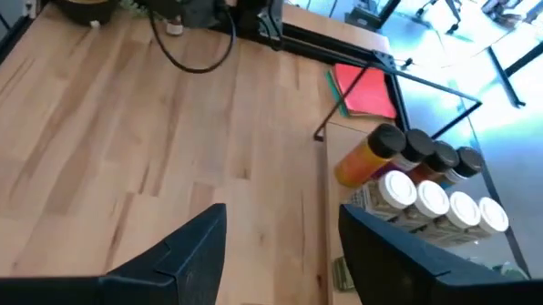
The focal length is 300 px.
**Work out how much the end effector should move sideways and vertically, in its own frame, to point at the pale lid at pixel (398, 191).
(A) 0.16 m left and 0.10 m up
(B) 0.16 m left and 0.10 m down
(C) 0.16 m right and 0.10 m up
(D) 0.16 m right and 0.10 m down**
(D)

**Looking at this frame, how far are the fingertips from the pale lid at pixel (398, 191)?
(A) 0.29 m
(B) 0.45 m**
(A)

